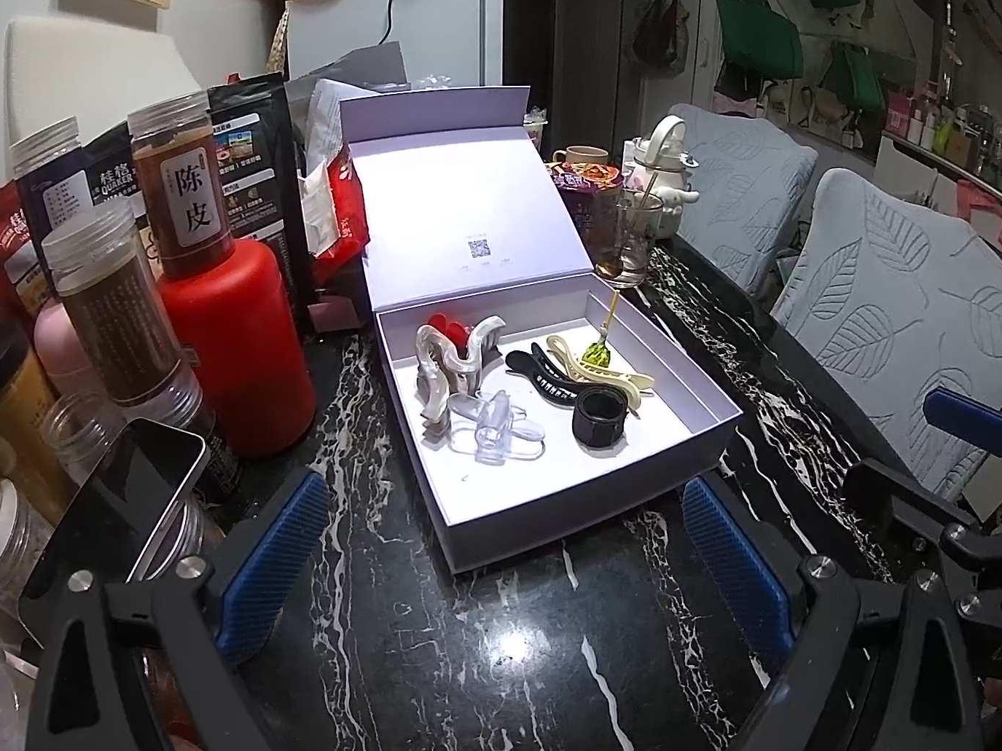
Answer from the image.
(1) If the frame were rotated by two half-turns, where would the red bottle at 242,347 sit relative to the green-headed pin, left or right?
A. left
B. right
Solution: A. left
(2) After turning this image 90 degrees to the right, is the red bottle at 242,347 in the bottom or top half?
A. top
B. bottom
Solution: A. top
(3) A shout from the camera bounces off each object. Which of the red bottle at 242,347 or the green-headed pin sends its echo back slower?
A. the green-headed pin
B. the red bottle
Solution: A. the green-headed pin
